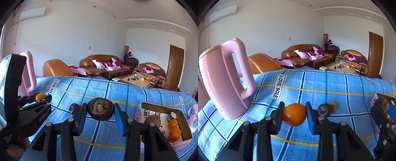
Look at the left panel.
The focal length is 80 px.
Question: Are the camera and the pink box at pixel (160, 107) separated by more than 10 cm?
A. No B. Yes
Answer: B.

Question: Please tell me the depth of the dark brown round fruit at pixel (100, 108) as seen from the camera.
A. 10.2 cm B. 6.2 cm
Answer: A.

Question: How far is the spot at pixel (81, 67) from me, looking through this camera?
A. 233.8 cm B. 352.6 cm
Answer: A.

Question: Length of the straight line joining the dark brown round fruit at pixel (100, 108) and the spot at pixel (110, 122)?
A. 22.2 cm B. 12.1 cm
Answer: B.

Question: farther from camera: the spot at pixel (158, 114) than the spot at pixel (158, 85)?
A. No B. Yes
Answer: A.

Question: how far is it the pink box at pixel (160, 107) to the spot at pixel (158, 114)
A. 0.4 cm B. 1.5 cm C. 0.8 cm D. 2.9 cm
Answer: D.

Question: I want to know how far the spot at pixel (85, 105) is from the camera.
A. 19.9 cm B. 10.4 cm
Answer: B.

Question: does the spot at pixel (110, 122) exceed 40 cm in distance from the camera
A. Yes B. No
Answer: B.

